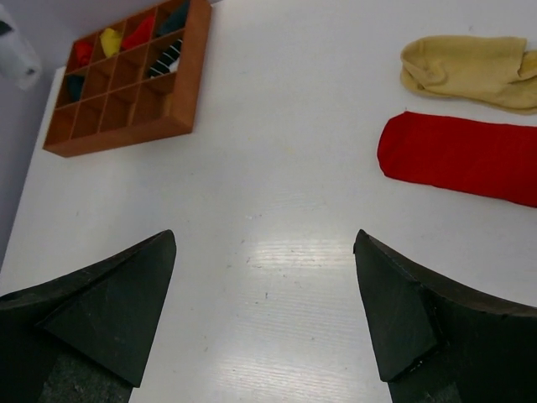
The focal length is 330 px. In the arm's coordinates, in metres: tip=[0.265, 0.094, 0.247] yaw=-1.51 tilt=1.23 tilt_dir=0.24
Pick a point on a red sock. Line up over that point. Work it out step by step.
Red sock: pixel (480, 159)
Where the gripper would land: (376, 278)
Error right in the picture ≈ 0.115 m
Error up in the picture ≈ 0.112 m
Picture right, in the arm's axes = (cos(yaw), sin(yaw)) = (cos(-1.51), sin(-1.51)) = (0.061, -0.998)
Picture up, in the arm's axes = (-sin(yaw), cos(yaw)) = (0.998, 0.061)
Move = error right × picture right + error up × picture up = 0.115 × (0.061, -0.998) + 0.112 × (0.998, 0.061) = (0.119, -0.108) m
Target = tip + move = (0.265, 0.094) + (0.119, -0.108) = (0.384, -0.014) m
Distance to move = √(0.119² + (-0.108)²) = 0.161 m
Already lined up (within 0.02 m)? 0.161 ≥ 0.02, so no
